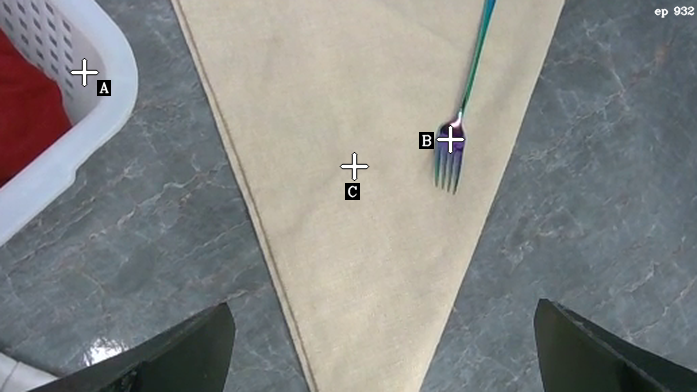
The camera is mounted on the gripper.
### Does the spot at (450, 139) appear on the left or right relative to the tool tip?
right

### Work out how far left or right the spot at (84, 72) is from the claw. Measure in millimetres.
152 mm left

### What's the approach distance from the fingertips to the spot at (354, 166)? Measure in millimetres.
approx. 211 mm

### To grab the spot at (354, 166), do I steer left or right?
left

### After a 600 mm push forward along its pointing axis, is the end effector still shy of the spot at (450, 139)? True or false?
false

